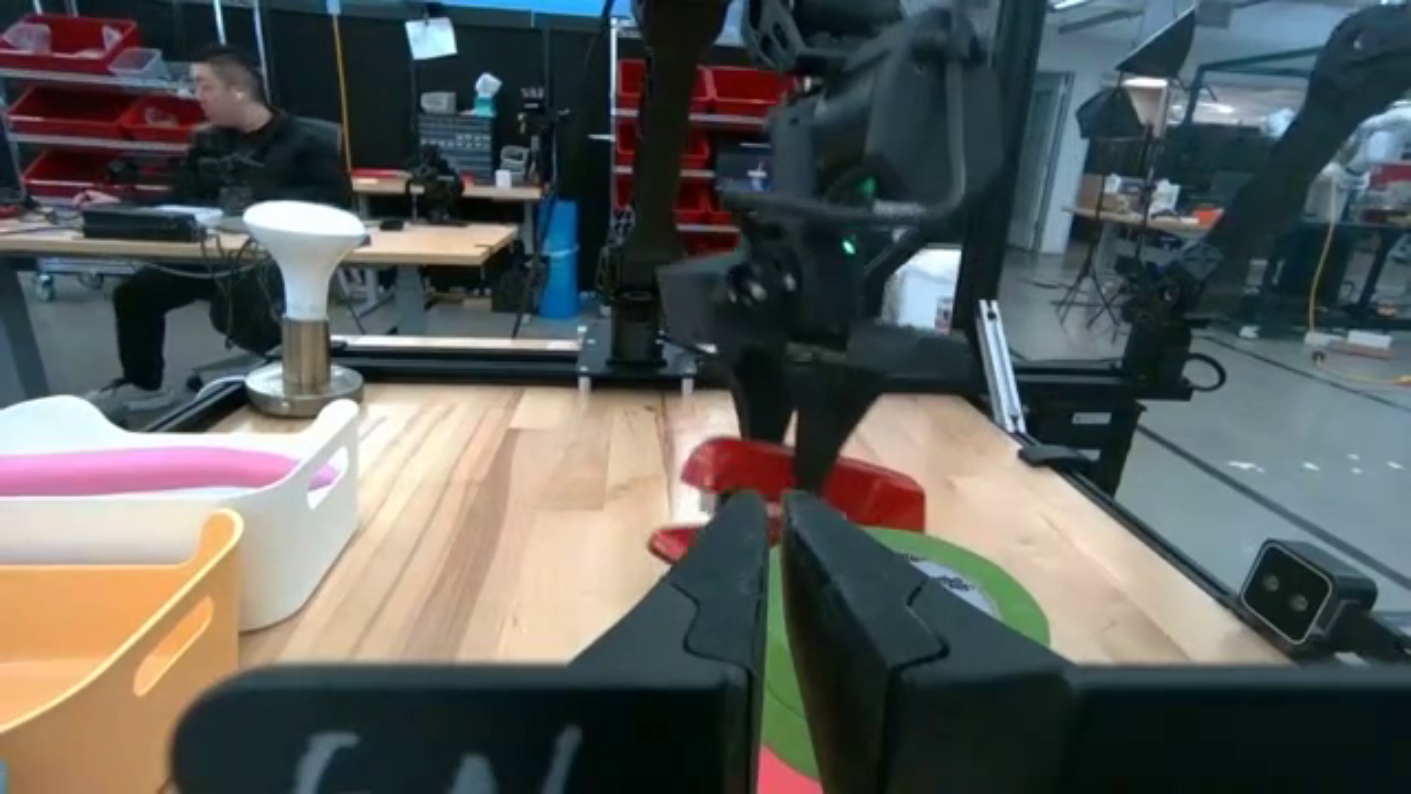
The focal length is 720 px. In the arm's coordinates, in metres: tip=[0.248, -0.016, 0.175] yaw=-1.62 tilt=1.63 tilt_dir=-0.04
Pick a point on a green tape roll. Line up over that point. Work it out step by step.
Green tape roll: pixel (977, 581)
Where the gripper would land: below the image
Offset right in the image ≈ 0.112 m
Offset up in the image ≈ 0.175 m
Image right, in the arm's axes = (cos(yaw), sin(yaw)) = (cos(-1.62), sin(-1.62)) = (-0.049, -0.999)
Image up, in the arm's axes = (-sin(yaw), cos(yaw)) = (0.999, -0.049)
Move = offset right * image right + offset up * image up = 0.112 * (-0.049, -0.999) + 0.175 * (0.999, -0.049) = (0.169, -0.120) m
Goal = tip + move = (0.248, -0.016) + (0.169, -0.120) = (0.417, -0.136) m
Distance to move = sqrt(0.169^2 + (-0.120)^2) = 0.207 m
Lined up already (within 0.02 m)? 0.207 >= 0.02, so no
